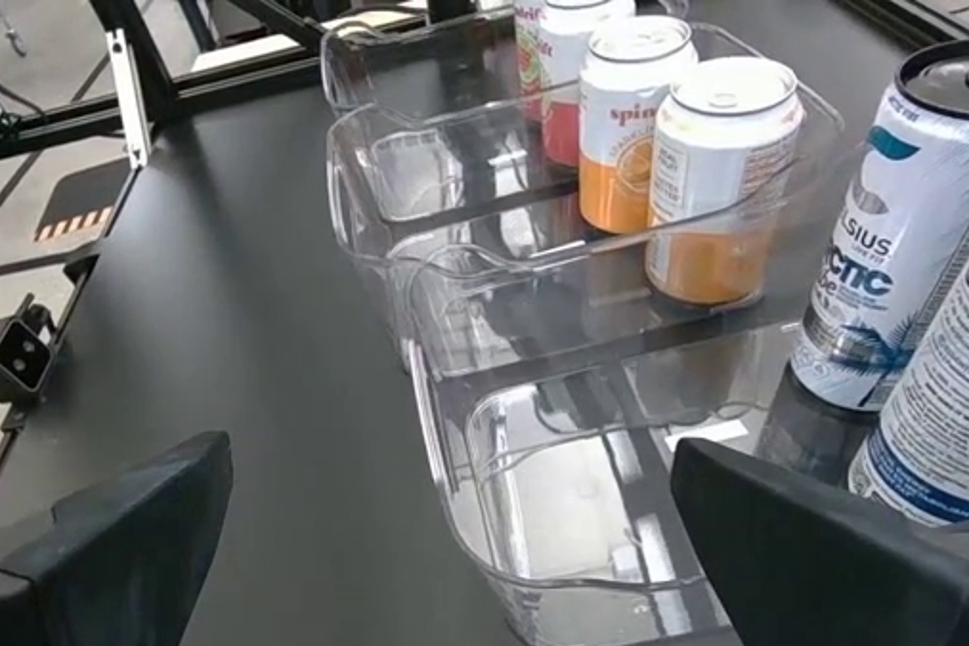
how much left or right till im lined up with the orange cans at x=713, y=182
5.7 inches right, roughly.
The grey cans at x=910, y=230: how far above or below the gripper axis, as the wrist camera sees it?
Estimate: 0.6 inches up.
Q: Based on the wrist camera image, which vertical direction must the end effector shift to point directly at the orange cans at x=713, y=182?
The answer is up.
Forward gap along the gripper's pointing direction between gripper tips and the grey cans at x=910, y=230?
5.2 inches forward.
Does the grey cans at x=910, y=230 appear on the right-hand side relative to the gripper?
yes
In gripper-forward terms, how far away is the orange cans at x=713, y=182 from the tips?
8.5 inches or so.
